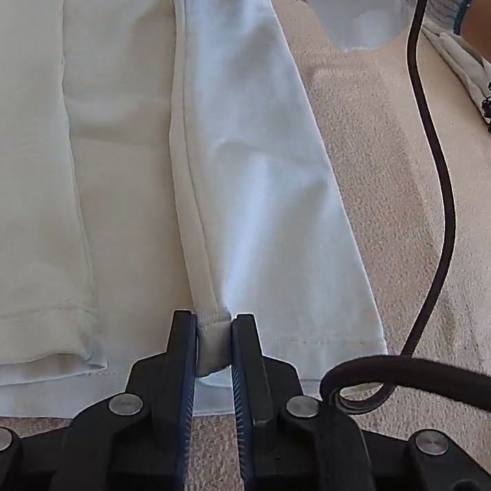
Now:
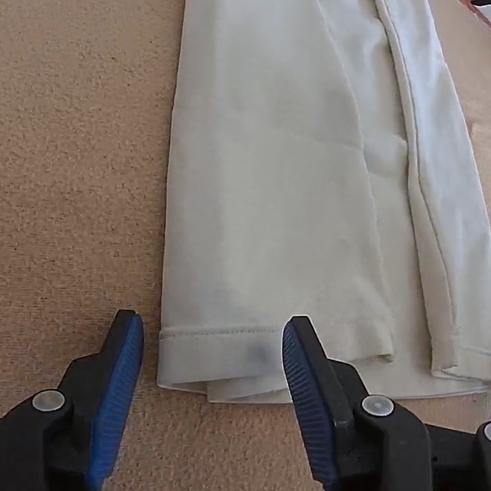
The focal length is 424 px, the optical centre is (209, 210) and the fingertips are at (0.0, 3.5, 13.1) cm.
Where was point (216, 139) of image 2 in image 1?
out of view
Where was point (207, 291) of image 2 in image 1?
out of view
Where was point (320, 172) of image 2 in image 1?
[2, 151]
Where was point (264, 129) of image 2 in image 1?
out of view
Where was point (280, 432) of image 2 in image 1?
out of view
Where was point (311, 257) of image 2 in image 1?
out of view
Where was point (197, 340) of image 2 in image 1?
out of view
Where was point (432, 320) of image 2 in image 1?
[195, 304]
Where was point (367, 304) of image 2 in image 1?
[43, 293]
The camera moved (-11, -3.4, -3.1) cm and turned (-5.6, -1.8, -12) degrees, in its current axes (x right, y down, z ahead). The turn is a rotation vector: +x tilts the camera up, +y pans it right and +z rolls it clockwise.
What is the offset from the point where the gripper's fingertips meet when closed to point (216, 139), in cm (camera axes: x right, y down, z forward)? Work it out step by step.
Match in image 1: out of view, so can't triangulate
Estimated depth ≈ 15.4 cm
Right of the camera = (x - centre x) × depth / focal length = (216 - 209) × 15.4 / 424 = 0.3 cm
Down from the camera = (y - centre y) × depth / focal length = (139 - 210) × 15.4 / 424 = -2.6 cm
Offset = (right, down, depth) - fingertips = (0.3, -2.6, 15.4) - (0.0, 3.5, 13.1) = (0.3, -6.1, 2.3) cm
Between the fingers? no
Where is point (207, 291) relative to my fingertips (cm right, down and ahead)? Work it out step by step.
Match in image 1: out of view, so can't triangulate
Estimated depth ≈ 13.1 cm
Right of the camera = (x - centre x) × depth / focal length = (207 - 209) × 13.1 / 424 = -0.1 cm
Down from the camera = (y - centre y) × depth / focal length = (291 - 210) × 13.1 / 424 = 2.5 cm
Offset = (right, down, depth) - fingertips = (-0.1, 2.5, 13.1) - (0.0, 3.5, 13.1) = (-0.1, -1.0, 0.0) cm
Between the fingers? yes
